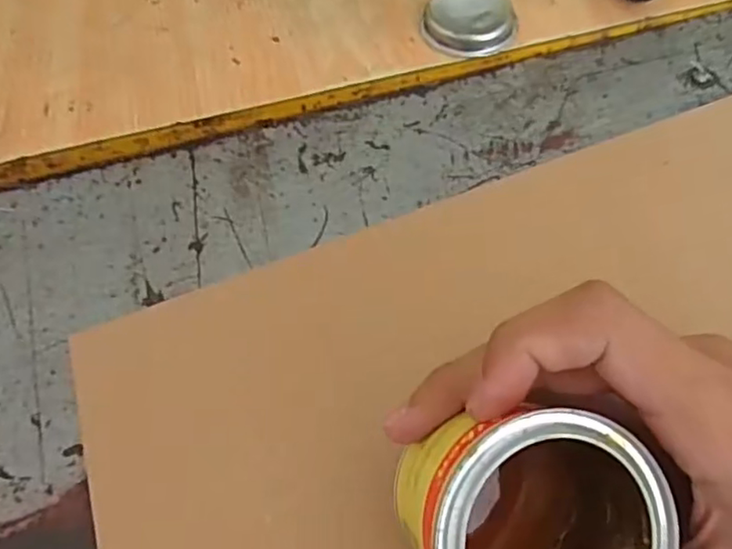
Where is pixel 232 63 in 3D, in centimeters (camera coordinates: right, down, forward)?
(-6.5, -10.4, 31.5)

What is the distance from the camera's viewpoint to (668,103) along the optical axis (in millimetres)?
282

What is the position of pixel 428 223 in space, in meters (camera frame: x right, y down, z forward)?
(0.027, -0.022, 0.262)

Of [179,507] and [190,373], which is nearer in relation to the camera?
[179,507]

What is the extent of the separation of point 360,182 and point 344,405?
0.336ft

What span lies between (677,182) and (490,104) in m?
0.093

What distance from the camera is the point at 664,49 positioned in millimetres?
301

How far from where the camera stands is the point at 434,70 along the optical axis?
305 mm

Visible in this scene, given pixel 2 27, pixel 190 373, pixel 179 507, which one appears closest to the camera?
pixel 179 507

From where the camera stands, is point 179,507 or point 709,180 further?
point 709,180

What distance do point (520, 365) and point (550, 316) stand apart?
14 millimetres

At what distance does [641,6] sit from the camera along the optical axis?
0.312m

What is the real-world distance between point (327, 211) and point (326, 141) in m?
0.040

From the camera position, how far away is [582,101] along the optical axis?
288 millimetres

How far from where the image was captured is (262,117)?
0.302 metres

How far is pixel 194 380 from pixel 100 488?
4.5 cm

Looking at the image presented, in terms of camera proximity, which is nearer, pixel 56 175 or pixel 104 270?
pixel 104 270

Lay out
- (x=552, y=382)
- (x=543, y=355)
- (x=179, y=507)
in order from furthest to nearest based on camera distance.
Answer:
(x=179, y=507) → (x=552, y=382) → (x=543, y=355)

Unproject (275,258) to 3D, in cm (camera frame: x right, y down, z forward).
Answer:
(-3.6, -0.6, 26.2)

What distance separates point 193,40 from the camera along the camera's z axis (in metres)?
0.328

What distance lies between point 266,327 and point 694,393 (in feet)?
0.512

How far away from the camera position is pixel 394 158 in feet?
0.927

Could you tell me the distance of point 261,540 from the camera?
0.205 metres
